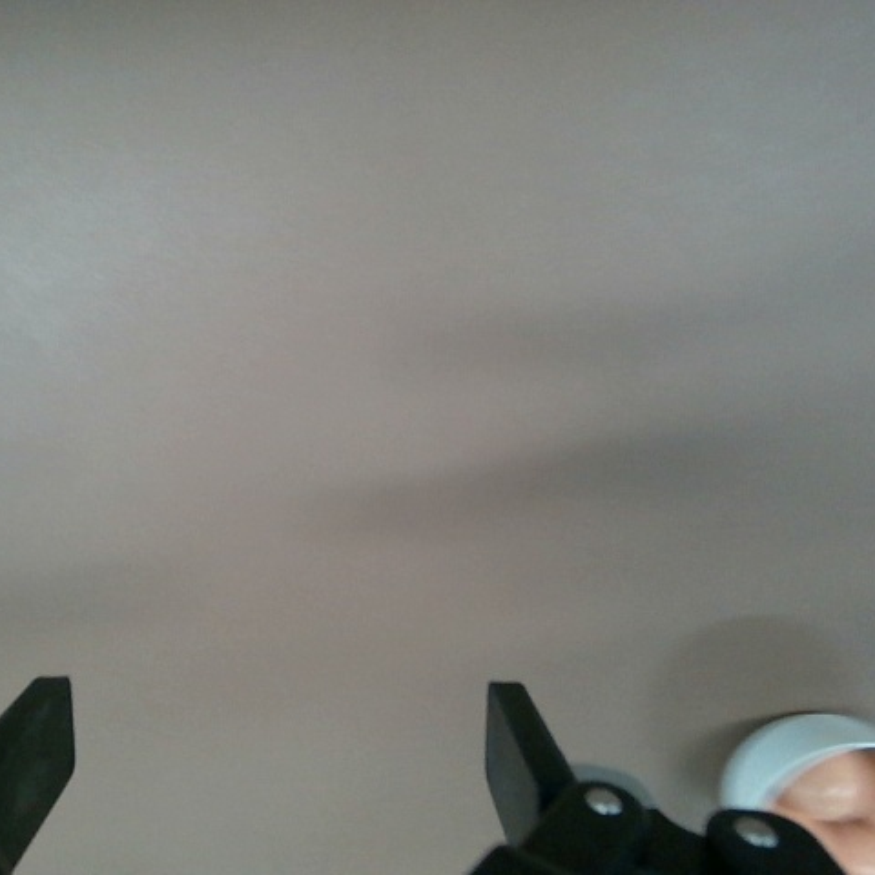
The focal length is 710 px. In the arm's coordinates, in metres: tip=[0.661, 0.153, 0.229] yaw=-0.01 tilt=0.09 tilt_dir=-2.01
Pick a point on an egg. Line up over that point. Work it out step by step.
Egg: pixel (835, 788)
Going straight down, the gripper lands at: (324, 466)
Error right in the picture ≈ 0.272 m
Error up in the picture ≈ -0.164 m
Picture right, in the arm's axes = (cos(yaw), sin(yaw)) = (cos(-0.01), sin(-0.01)) = (1.000, -0.010)
Picture up, in the arm's axes = (-sin(yaw), cos(yaw)) = (0.010, 1.000)
Move = error right × picture right + error up × picture up = 0.272 × (1.000, -0.010) + (-0.164) × (0.010, 1.000) = (0.270, -0.167) m
New position = tip + move = (0.661, 0.153) + (0.270, -0.167) = (0.931, -0.014) m
Distance to move = √(0.270² + (-0.167)²) = 0.317 m
Lined up already (within 0.02 m)? 0.317 ≥ 0.02, so no
